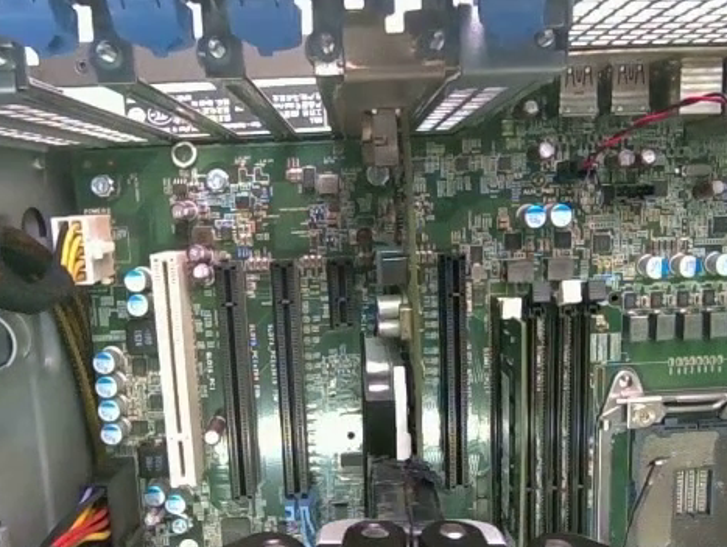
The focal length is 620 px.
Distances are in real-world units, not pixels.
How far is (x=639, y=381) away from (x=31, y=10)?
22.7 cm

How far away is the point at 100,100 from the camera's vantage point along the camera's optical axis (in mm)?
137

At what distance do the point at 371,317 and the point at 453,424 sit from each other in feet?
0.172

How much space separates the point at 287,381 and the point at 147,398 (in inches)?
2.12

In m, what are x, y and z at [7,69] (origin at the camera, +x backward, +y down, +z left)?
(-0.115, -0.038, 0.067)

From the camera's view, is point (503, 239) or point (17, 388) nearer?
point (17, 388)

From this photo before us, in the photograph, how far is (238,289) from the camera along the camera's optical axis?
22.7 centimetres

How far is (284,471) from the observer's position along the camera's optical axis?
237 mm

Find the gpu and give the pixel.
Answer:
[399,299]

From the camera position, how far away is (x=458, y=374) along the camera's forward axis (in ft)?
0.761

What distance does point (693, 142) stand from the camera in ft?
0.742

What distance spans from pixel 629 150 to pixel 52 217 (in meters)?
0.212

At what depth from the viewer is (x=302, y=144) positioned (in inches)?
8.86

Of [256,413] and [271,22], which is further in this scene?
[256,413]

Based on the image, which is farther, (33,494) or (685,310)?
(685,310)

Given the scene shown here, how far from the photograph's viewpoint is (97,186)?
22.3cm

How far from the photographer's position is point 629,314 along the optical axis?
233 mm

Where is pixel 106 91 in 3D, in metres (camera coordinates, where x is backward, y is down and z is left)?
(-0.129, -0.038, 0.054)
